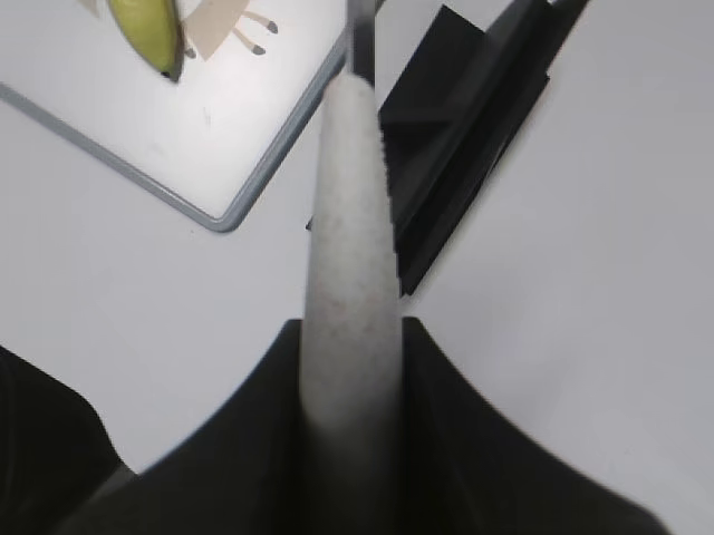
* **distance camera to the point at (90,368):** 33.4 cm
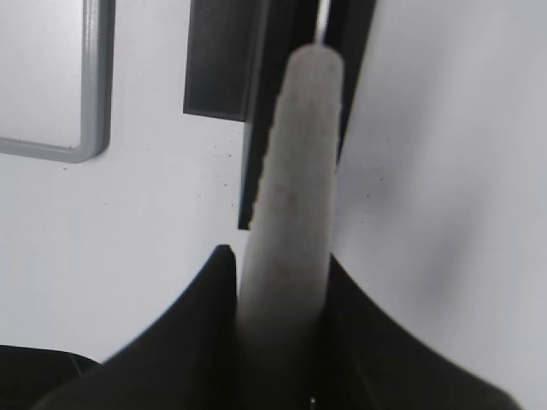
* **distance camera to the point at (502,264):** 24.7 cm
